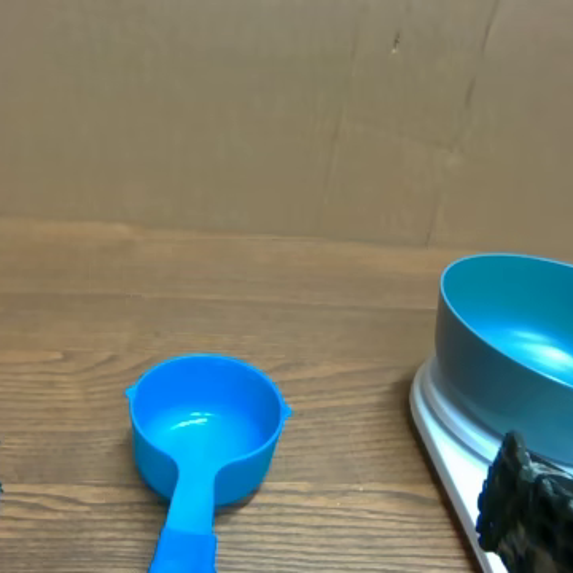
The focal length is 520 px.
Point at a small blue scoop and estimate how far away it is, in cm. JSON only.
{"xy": [209, 411], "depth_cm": 33.5}
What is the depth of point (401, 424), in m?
0.362
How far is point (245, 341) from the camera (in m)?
0.429
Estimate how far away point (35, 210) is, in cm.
58.6
